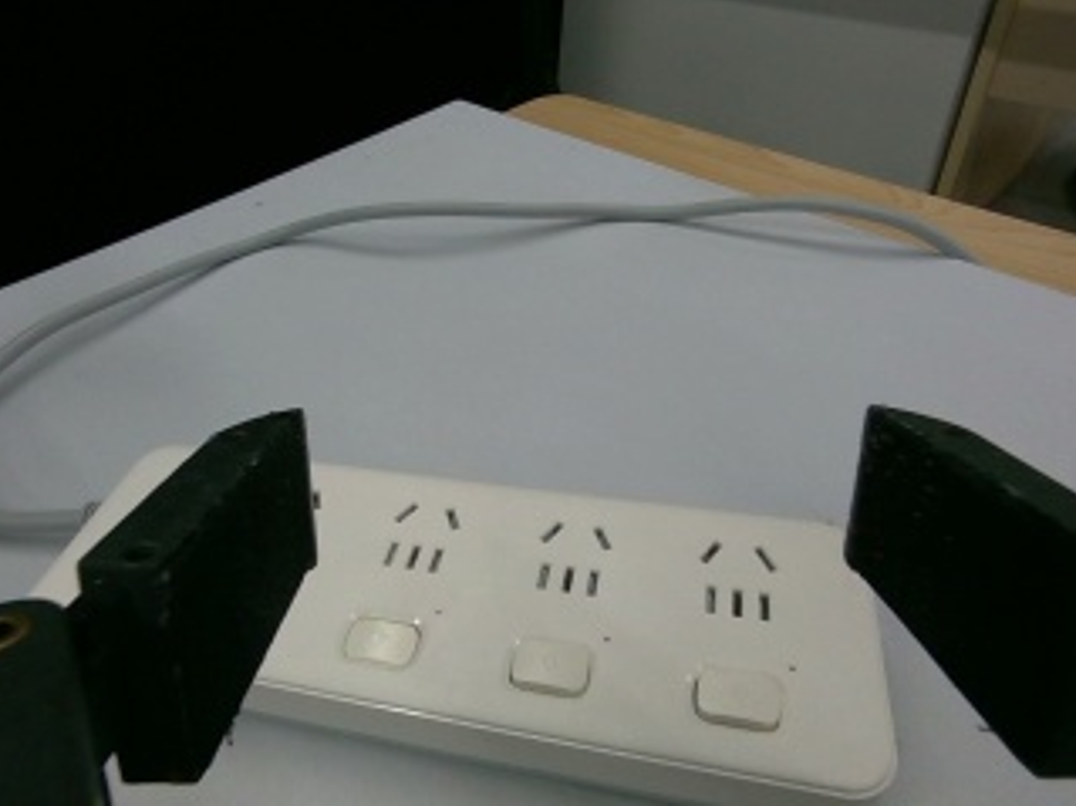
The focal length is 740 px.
Prompt: What's your best estimate of how long the white switch @ (x=740, y=696) is? Reply in plain English.
Response: close to 0.7 inches

